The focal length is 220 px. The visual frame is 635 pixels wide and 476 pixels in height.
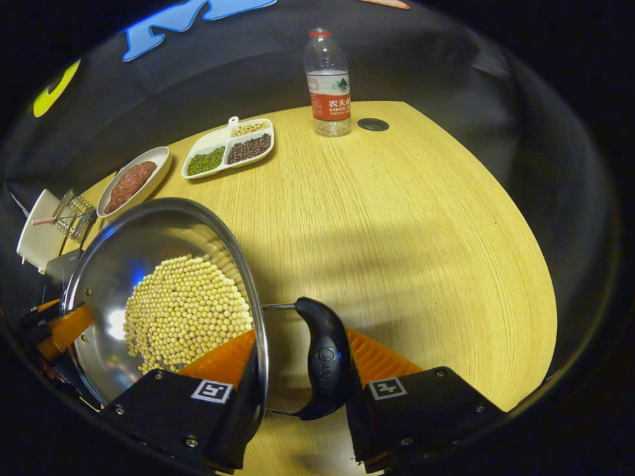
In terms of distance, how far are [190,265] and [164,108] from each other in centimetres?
43.7

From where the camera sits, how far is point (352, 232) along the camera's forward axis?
20.3 cm

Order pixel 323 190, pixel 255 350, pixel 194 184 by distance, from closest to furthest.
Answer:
pixel 255 350 < pixel 323 190 < pixel 194 184

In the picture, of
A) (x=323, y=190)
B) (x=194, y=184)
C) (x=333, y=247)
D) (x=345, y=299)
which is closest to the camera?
(x=345, y=299)

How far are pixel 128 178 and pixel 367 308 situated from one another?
48.0cm

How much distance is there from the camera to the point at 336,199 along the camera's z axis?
0.752ft

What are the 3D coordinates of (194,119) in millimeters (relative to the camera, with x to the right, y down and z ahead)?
(-276, -320, 359)

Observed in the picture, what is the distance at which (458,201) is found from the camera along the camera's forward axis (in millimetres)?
212

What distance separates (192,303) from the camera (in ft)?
0.551

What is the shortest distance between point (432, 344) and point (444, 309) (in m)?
0.035

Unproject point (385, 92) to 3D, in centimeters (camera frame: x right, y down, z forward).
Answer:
(17.3, -39.0, 37.1)

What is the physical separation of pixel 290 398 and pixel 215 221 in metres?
0.168

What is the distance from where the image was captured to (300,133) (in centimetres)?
32.4

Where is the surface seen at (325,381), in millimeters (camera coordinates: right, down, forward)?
(6, 79, 81)

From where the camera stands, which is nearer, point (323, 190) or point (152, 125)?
point (323, 190)

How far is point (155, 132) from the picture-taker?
0.345 metres

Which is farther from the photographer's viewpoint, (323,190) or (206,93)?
(206,93)

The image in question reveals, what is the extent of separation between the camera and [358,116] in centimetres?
34.7

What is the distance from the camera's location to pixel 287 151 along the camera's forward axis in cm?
29.4

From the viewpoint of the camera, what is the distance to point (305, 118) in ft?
1.182

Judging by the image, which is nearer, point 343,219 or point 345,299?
point 345,299

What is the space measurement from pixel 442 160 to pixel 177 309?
1.297ft

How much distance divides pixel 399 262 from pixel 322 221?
89mm
